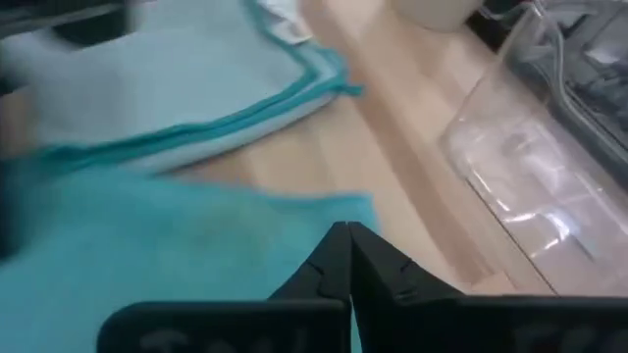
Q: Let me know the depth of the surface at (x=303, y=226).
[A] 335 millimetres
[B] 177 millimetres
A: [B] 177 millimetres
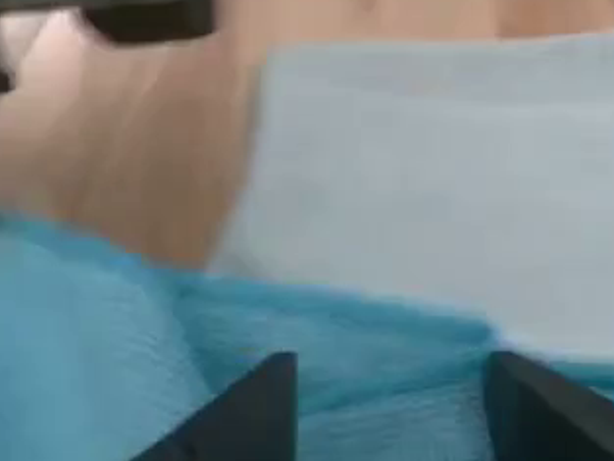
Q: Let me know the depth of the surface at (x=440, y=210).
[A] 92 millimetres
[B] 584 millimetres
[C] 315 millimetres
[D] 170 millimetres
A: [D] 170 millimetres
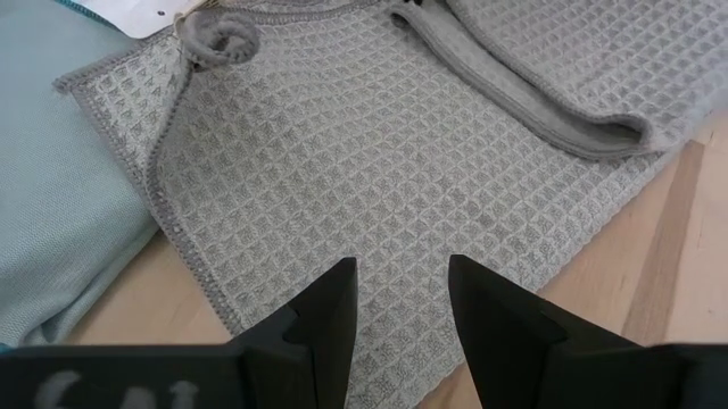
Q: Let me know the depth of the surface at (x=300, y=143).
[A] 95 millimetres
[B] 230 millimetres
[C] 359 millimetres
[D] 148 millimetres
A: [D] 148 millimetres
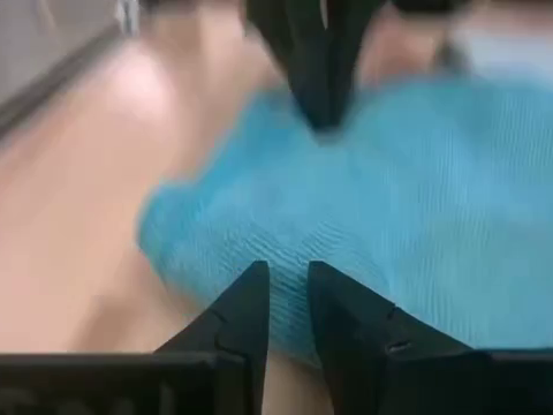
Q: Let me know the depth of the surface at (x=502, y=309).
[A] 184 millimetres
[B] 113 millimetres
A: [B] 113 millimetres
